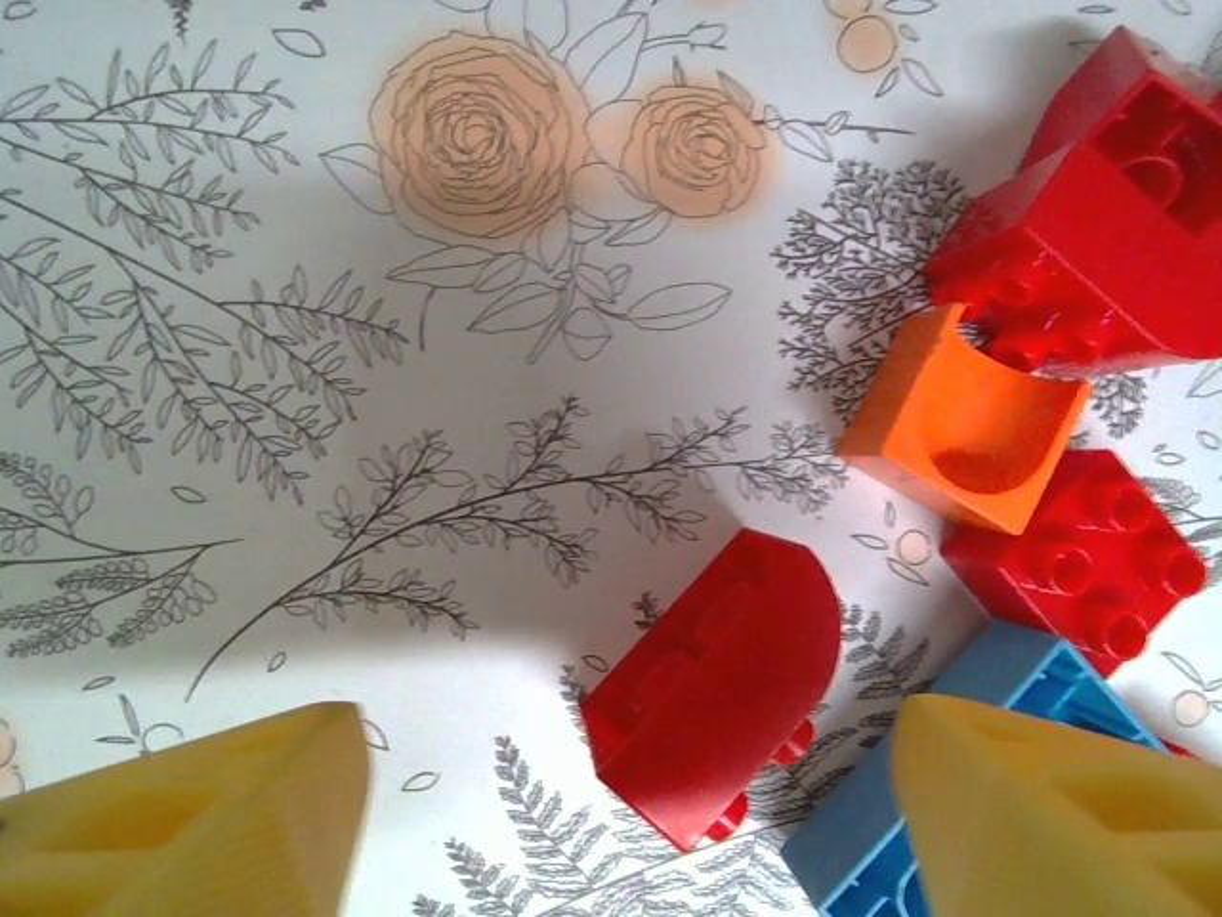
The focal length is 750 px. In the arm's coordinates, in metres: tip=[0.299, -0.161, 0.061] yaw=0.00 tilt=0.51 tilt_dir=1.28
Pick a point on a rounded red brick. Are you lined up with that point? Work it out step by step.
Rounded red brick: pixel (711, 677)
Going straight down, the gripper lands at: (589, 648)
Gap right in the image ~ 0.014 m
Gap up in the image ~ 0.003 m
Image right, in the arm's axes = (cos(yaw), sin(yaw)) = (cos(0.00), sin(0.00)) = (1.000, 0.000)
Image up, in the arm's axes = (-sin(yaw), cos(yaw)) = (0.000, 1.000)
Move = gap right * image right + gap up * image up = 0.014 * (1.000, 0.000) + 0.003 * (0.000, 1.000) = (0.014, 0.003) m
Target = tip + move = (0.299, -0.161) + (0.014, 0.003) = (0.313, -0.158) m
Length of the move = sqrt(0.014**2 + 0.003**2) = 0.014 m
Lined up (within 0.02 m)? 0.014 < 0.02, so yes
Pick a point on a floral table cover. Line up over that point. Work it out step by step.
Floral table cover: pixel (384, 480)
Going straight down, the gripper lands at: (589, 648)
Gap right in the image ~ -0.038 m
Gap up in the image ~ 0.033 m
Image right, in the arm's axes = (cos(yaw), sin(yaw)) = (cos(0.00), sin(0.00)) = (1.000, 0.000)
Image up, in the arm's axes = (-sin(yaw), cos(yaw)) = (0.000, 1.000)
Move = gap right * image right + gap up * image up = -0.038 * (1.000, 0.000) + 0.033 * (0.000, 1.000) = (-0.038, 0.033) m
Target = tip + move = (0.299, -0.161) + (-0.038, 0.033) = (0.261, -0.128) m
Length of the move = sqrt((-0.038)**2 + 0.033**2) = 0.050 m
Lined up before the move (within 0.02 m)? 0.050 >= 0.02, so no
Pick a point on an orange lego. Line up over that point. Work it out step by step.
Orange lego: pixel (965, 423)
Going straight down, the gripper lands at: (589, 648)
Gap right in the image ~ 0.072 m
Gap up in the image ~ 0.042 m
Image right, in the arm's axes = (cos(yaw), sin(yaw)) = (cos(0.00), sin(0.00)) = (1.000, 0.000)
Image up, in the arm's axes = (-sin(yaw), cos(yaw)) = (0.000, 1.000)
Move = gap right * image right + gap up * image up = 0.072 * (1.000, 0.000) + 0.042 * (0.000, 1.000) = (0.072, 0.042) m
Target = tip + move = (0.299, -0.161) + (0.072, 0.042) = (0.371, -0.119) m
Length of the move = sqrt(0.072**2 + 0.042**2) = 0.083 m
Lined up before the move (within 0.02 m)? 0.083 >= 0.02, so no
